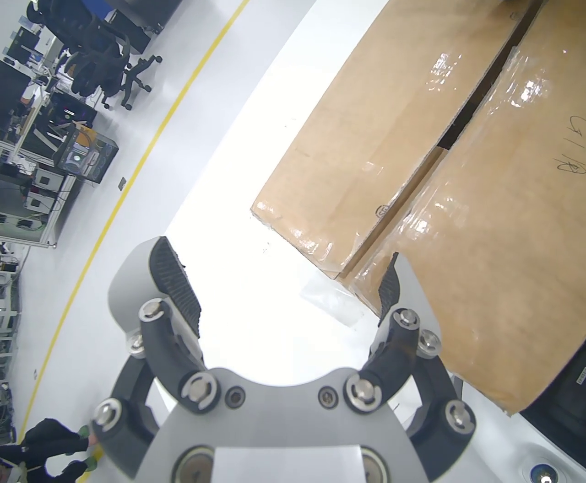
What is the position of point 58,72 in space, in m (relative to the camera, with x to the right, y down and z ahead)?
(-2.697, -2.034, 2.264)

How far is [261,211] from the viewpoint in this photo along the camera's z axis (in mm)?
210

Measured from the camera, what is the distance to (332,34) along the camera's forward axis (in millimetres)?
412

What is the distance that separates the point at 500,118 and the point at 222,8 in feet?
9.134

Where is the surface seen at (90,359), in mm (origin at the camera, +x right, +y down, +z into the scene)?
(-1709, 1014, 1791)

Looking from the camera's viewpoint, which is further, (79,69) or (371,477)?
(79,69)

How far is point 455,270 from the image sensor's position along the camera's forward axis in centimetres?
12.5

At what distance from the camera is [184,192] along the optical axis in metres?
1.546

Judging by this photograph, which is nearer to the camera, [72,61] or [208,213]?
[208,213]

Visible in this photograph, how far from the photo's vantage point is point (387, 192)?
0.151 meters

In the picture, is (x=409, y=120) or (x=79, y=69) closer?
(x=409, y=120)

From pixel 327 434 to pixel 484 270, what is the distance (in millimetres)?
127

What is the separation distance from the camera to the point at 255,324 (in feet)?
1.260

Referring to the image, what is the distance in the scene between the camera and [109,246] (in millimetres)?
1942

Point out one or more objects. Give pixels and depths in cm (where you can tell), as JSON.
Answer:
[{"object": "bare table", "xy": [229, 183], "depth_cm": 47.1}, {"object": "clear film scrap", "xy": [332, 299]}, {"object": "box", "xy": [366, 137], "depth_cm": 16.7}, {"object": "slit", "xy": [474, 104], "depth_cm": 13.7}]

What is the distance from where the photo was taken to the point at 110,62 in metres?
1.906

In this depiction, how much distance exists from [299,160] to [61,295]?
3.406 meters

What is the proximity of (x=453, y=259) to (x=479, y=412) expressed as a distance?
56.9 cm
